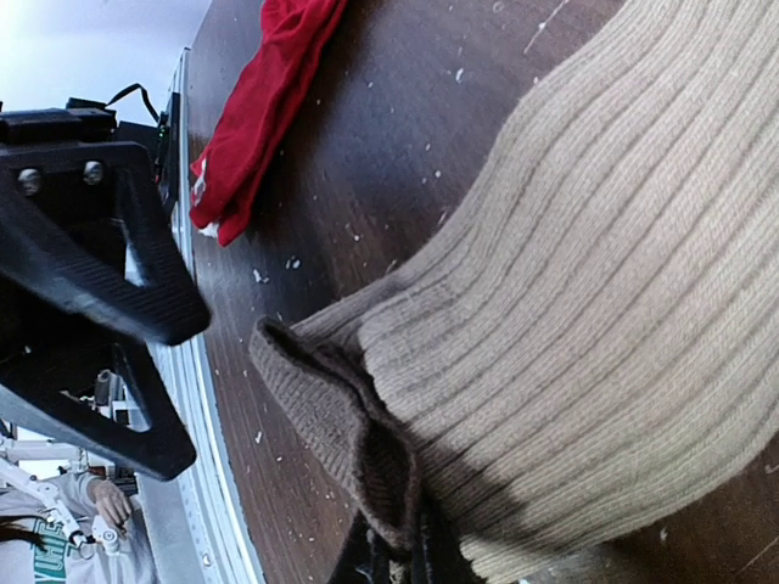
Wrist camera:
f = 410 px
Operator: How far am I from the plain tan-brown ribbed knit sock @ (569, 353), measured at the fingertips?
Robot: ~57 mm.
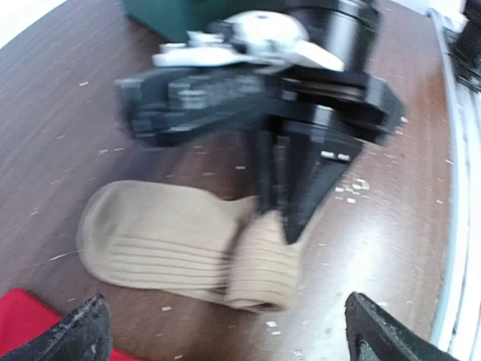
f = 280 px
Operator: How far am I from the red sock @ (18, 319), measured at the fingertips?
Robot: ~174 mm.
